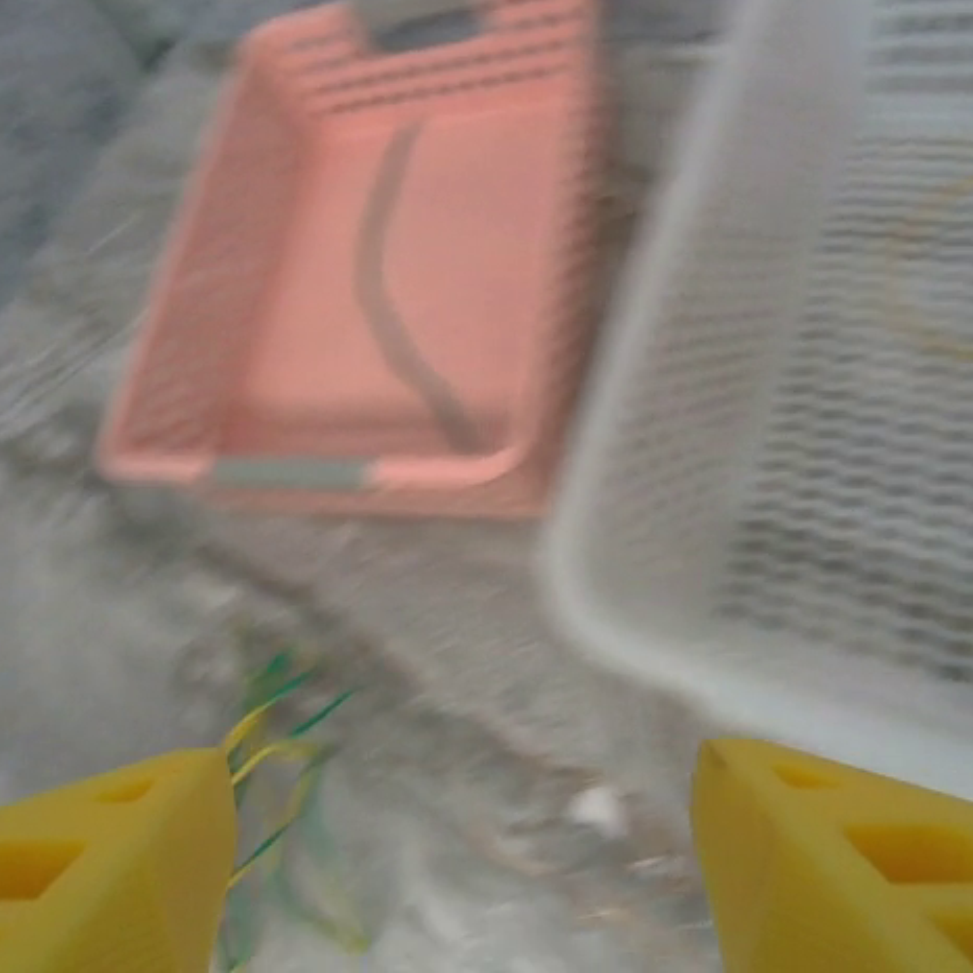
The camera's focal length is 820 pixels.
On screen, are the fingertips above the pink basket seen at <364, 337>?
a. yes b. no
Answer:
b
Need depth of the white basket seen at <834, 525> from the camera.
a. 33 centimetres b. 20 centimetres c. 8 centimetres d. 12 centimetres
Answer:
a
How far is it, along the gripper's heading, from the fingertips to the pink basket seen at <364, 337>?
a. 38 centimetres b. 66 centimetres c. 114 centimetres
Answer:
a
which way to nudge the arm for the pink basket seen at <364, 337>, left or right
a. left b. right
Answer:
a
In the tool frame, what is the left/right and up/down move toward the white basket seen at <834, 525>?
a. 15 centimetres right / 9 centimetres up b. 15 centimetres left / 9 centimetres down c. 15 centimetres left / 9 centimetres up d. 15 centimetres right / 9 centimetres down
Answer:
d
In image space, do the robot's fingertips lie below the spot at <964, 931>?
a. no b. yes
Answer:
a
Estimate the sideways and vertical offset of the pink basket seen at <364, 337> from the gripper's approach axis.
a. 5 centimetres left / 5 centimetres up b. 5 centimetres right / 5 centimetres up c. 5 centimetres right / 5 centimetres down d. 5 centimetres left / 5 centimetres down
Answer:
d
